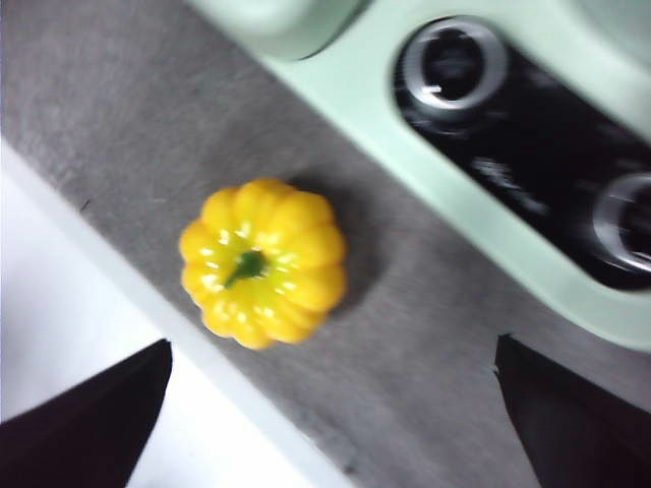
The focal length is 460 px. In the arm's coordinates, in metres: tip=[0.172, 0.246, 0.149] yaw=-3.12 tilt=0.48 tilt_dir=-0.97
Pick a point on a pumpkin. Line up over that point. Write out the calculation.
Pumpkin: pixel (265, 262)
Spot straight below the gripper: (399, 304)
Error right in the image ≈ -0.054 m
Error up in the image ≈ 0.022 m
Image right, in the arm's axes = (cos(yaw), sin(yaw)) = (cos(-3.12), sin(-3.12)) = (-1.000, -0.022)
Image up, in the arm's axes = (-sin(yaw), cos(yaw)) = (0.022, -1.000)
Move = error right × image right + error up × image up = -0.054 × (-1.000, -0.022) + 0.022 × (0.022, -1.000) = (0.054, -0.021) m
Target = tip + move = (0.172, 0.246) + (0.054, -0.021) = (0.226, 0.225) m
Distance to move = √(0.054² + (-0.021)²) = 0.058 m
Lined up to begin with (within 0.02 m)? 0.058 ≥ 0.02, so no
